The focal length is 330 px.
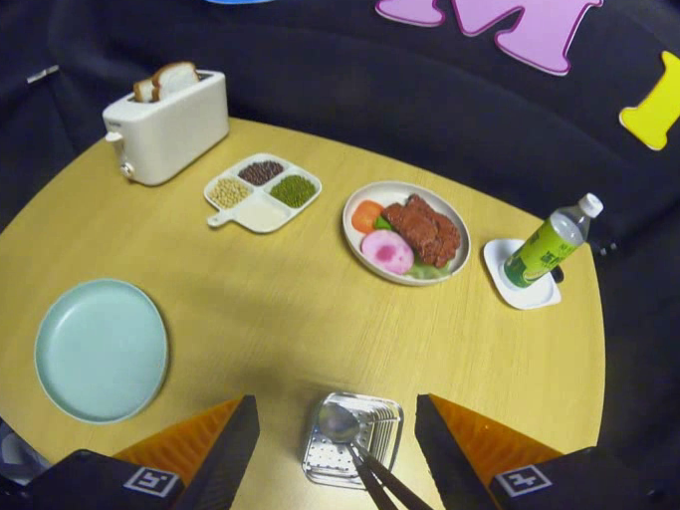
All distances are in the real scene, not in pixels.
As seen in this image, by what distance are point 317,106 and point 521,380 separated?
64.1 centimetres

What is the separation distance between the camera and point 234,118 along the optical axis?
0.66 meters

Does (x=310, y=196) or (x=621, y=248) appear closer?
(x=310, y=196)

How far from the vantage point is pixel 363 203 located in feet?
1.65

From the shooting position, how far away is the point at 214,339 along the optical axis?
346 millimetres

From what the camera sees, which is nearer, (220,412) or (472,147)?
(220,412)

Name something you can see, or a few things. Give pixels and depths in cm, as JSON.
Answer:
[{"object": "bottle", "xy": [551, 242], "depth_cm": 35.5}, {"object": "round wooden table", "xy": [296, 324], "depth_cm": 37.3}, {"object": "toaster", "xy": [166, 127], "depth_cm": 41.7}]

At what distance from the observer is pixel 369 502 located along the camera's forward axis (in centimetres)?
24.4

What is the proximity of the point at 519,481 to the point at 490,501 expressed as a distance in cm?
1.0

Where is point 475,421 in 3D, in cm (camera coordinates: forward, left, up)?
(10.6, -5.4, -7.5)

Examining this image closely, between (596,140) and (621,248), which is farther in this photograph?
(621,248)

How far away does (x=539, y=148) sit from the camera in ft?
1.66

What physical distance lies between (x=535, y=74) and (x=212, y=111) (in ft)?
1.82

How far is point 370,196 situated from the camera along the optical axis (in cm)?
51.6

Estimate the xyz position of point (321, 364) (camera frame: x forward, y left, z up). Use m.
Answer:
(0.345, 0.021, -0.139)

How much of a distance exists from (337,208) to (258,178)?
14.2cm

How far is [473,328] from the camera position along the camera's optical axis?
0.40 metres

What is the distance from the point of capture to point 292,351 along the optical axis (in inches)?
13.83
